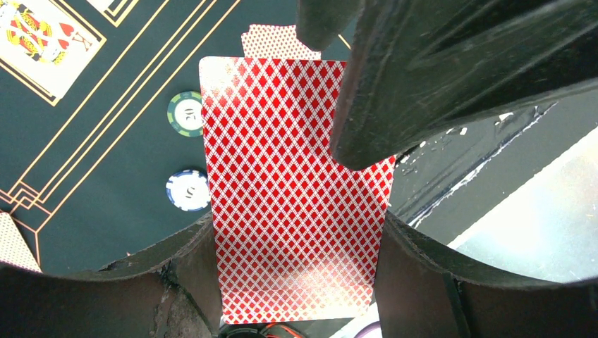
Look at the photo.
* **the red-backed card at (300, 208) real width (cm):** 6
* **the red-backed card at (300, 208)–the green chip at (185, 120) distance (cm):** 20
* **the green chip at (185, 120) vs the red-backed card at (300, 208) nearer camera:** red-backed card
